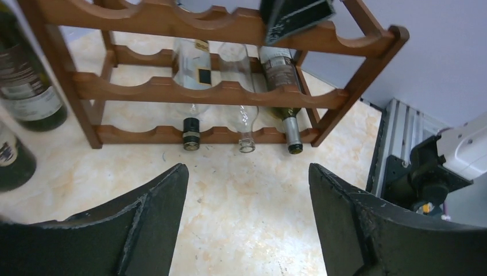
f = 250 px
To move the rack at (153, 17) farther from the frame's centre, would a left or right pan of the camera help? right
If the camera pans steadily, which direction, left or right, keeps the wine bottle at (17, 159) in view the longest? left
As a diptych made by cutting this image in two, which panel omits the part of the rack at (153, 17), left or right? right
